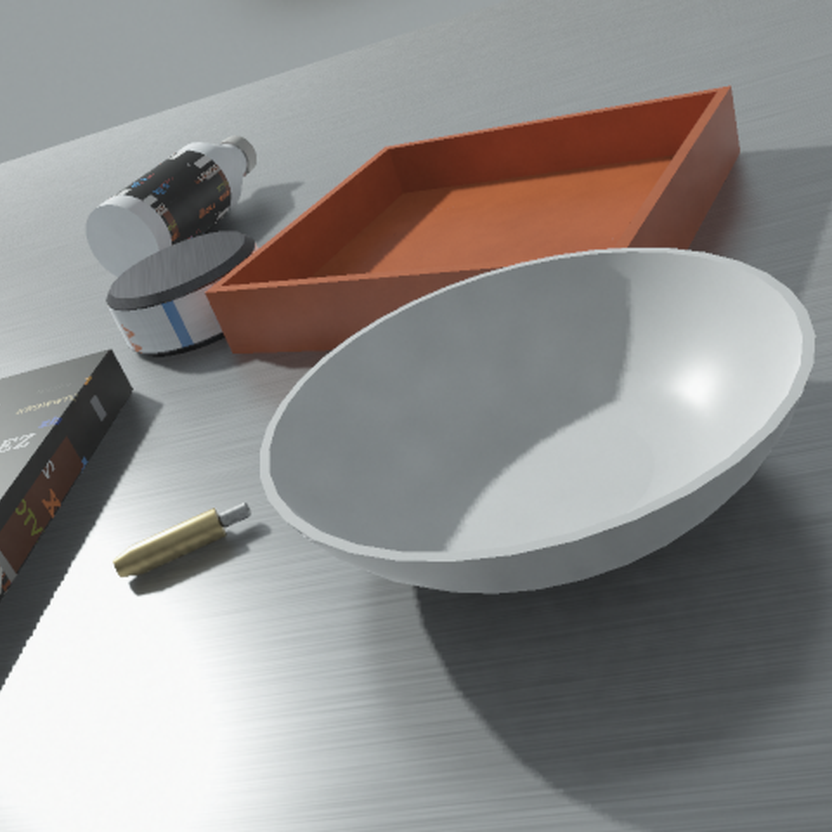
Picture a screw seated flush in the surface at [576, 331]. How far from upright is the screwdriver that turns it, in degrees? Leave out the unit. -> 48
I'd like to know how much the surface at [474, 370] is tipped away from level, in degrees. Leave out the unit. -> 43
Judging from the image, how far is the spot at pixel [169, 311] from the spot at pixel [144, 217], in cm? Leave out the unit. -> 14.7
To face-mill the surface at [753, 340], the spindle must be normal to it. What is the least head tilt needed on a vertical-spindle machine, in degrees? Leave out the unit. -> 57
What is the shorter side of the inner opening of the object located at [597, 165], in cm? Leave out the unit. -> 17.4
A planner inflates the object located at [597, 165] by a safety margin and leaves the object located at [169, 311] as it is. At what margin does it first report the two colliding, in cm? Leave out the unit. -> 0.9
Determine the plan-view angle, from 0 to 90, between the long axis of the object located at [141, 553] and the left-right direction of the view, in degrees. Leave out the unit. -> 19
